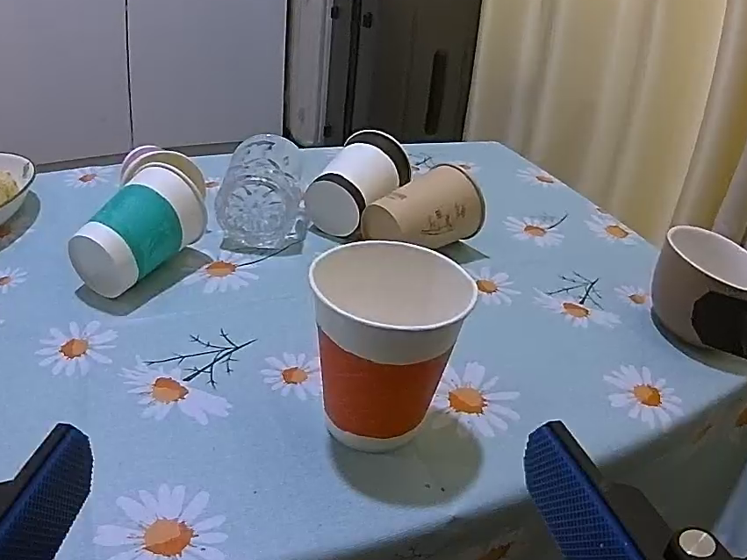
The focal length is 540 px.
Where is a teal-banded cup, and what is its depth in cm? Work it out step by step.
Location: (155, 217)
Endpoints: (87, 285), (193, 180)
Apparent size = √((193 - 87)² + (285 - 180)²) = 149 px
Real size ≈ 11.0 cm
Distance from the camera = focal length × real size / apparent size = 540 × 11.0 / 149 = 39.9 cm
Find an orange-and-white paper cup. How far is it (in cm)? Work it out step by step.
Location: (389, 304)
Endpoints: (388, 242), (411, 437)
Apparent size = √((411 - 388)² + (437 - 242)²) = 196 px
Real size ≈ 10.0 cm
Distance from the camera = focal length × real size / apparent size = 540 × 10.0 / 196 = 27.6 cm
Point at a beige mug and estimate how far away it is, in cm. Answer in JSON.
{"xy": [730, 264], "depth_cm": 35.6}
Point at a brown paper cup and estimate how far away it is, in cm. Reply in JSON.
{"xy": [438, 209], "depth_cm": 41.6}
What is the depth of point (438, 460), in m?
0.269
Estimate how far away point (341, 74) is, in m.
1.399
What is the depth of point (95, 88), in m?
1.501
